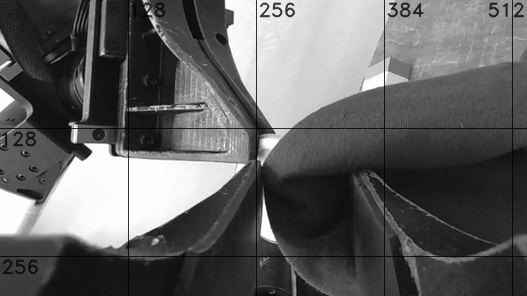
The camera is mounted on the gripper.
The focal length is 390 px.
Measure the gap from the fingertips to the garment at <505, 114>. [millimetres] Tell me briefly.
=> My estimate: 72 millimeters.
